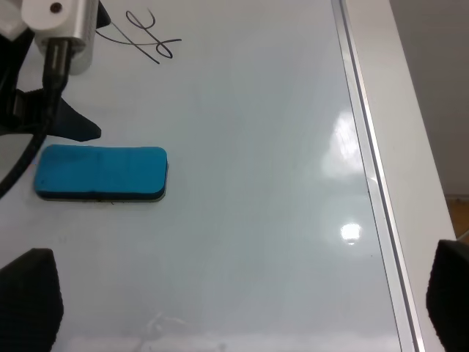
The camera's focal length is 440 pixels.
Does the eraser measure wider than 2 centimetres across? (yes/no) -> yes
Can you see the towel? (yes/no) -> no
